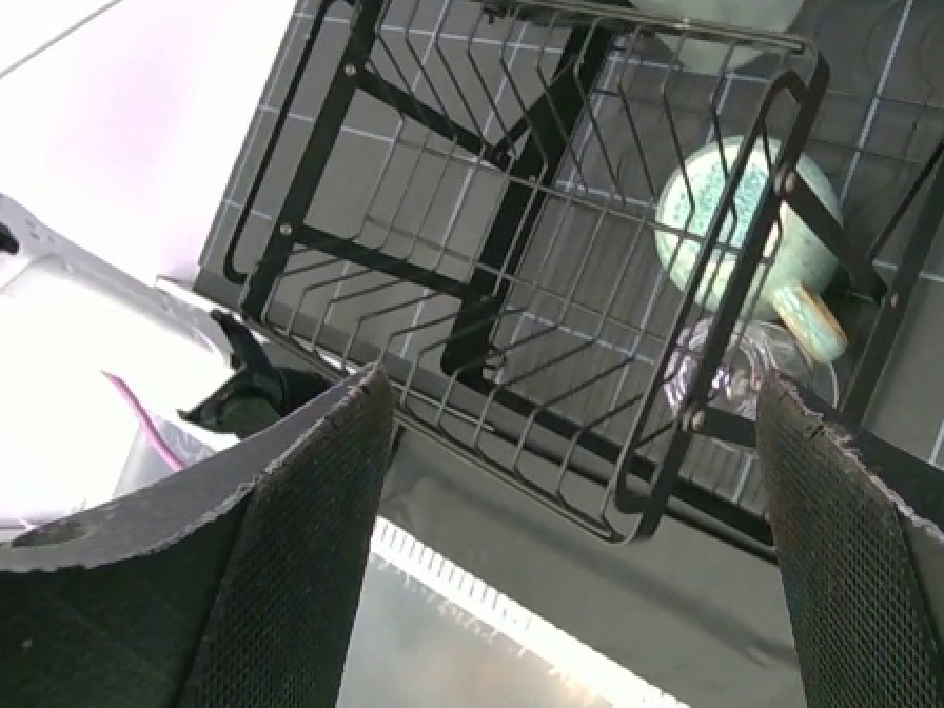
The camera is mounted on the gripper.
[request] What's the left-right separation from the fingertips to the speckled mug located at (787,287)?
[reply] 110mm right
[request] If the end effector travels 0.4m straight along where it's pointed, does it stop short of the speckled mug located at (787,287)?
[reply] No
